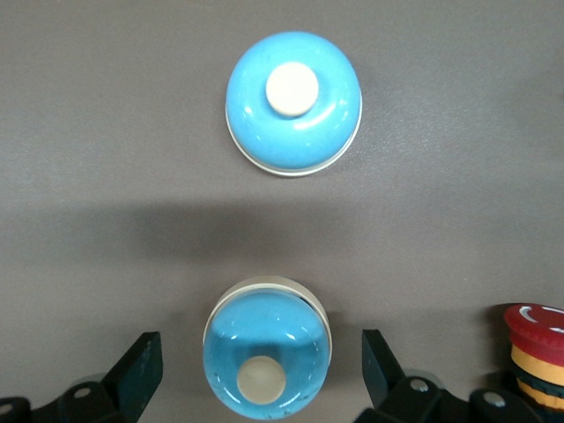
> What left/right and up/down correction puts the red-capped push button dead ahead of the jaws? No need to be exact. Answer in a sentence.
You point straight at the red-capped push button after moving 12 cm to the right and 1 cm up.
> What's the distance to the red-capped push button from the camera position? No need to be exact. Answer in a sentence.
The red-capped push button lies at roughly 15 cm from the camera.
